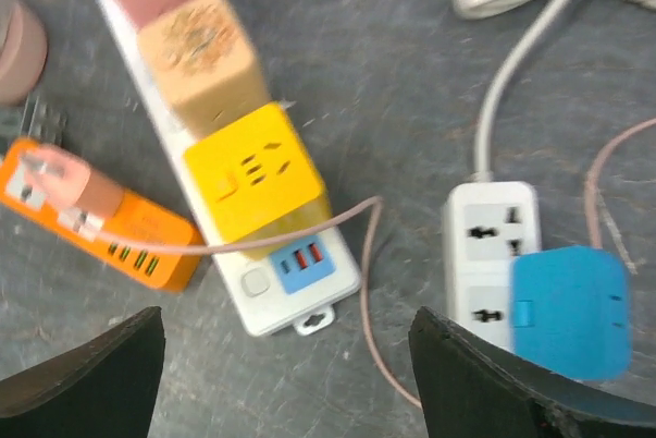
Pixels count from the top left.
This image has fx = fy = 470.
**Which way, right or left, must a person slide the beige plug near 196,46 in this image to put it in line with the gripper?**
right

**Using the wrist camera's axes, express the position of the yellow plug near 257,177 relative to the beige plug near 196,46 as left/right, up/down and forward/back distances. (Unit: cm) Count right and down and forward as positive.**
3.5, 7.6, -1.7

